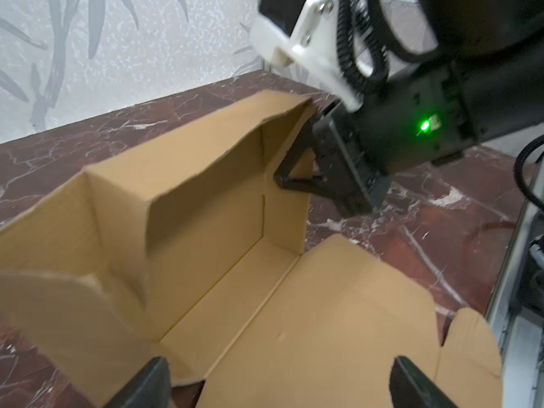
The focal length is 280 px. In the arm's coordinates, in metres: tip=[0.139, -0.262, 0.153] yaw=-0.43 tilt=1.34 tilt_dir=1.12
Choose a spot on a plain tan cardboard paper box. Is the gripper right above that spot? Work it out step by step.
Plain tan cardboard paper box: at (258, 335)
Where the gripper would land: below the image
Offset right in the image ≈ -0.009 m
Offset up in the image ≈ 0.088 m
Image right, in the arm's axes = (cos(yaw), sin(yaw)) = (cos(-0.43), sin(-0.43)) = (0.909, -0.417)
Image up, in the arm's axes = (-sin(yaw), cos(yaw)) = (0.417, 0.909)
Move = offset right * image right + offset up * image up = -0.009 * (0.909, -0.417) + 0.088 * (0.417, 0.909) = (0.029, 0.084) m
Goal = tip + move = (0.139, -0.262) + (0.029, 0.084) = (0.168, -0.178) m
Length of the move = sqrt(0.029^2 + 0.084^2) = 0.089 m
Lined up (within 0.02 m)? 0.089 >= 0.02, so no
